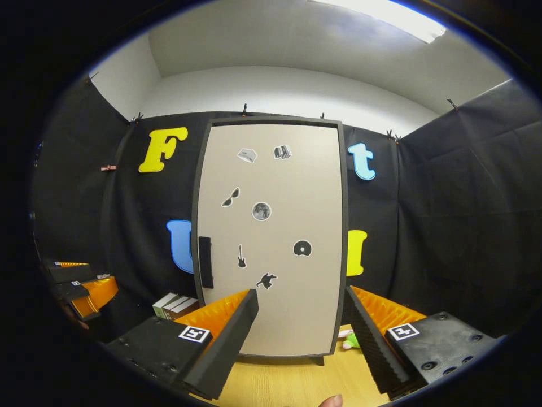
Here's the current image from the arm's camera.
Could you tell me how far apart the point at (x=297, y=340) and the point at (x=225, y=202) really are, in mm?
That's roughly 481 mm.

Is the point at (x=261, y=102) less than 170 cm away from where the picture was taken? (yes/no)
yes

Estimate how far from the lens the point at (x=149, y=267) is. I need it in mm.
The depth is 800 mm.

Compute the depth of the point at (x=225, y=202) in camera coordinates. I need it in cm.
I'd say 44.5 cm.

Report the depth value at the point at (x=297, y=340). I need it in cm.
Looks like 37.1 cm.

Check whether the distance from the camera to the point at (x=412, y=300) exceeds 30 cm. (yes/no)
yes

